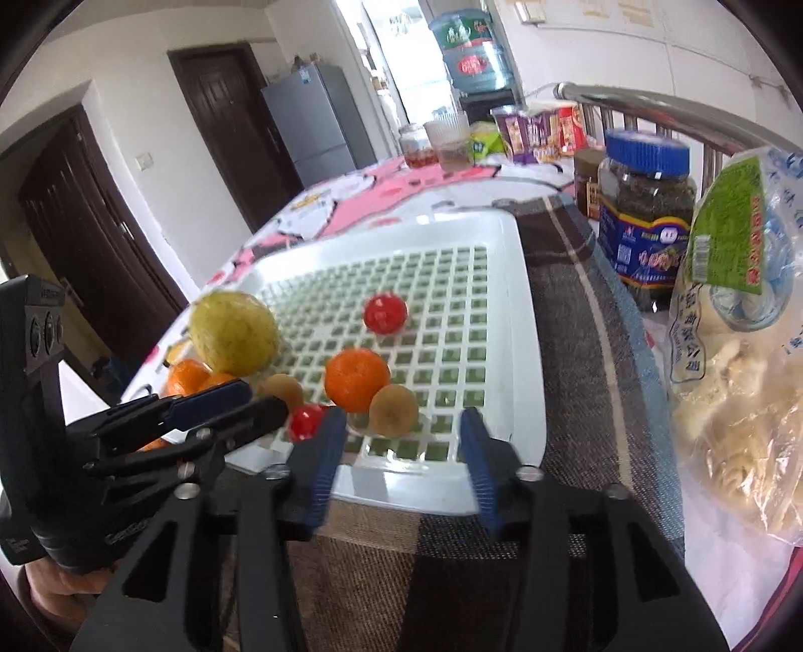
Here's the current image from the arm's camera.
> How wide do my fingers need to spread to hold the red tomato near [386, 311]?
0.031 metres
